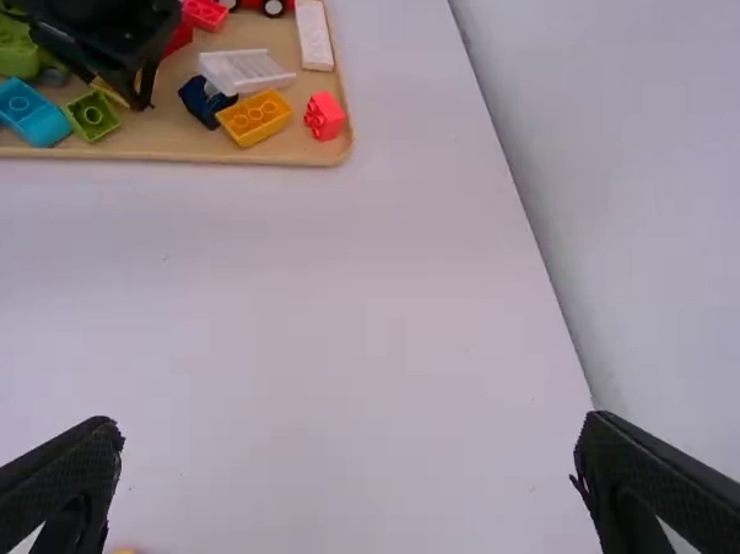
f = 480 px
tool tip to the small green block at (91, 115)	39.3 centimetres.
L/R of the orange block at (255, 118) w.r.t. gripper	Left.
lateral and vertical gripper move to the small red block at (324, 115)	Left by 2.5 centimetres / up by 0.4 centimetres.
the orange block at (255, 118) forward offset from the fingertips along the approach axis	36.8 centimetres.
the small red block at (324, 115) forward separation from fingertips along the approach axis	38.3 centimetres.
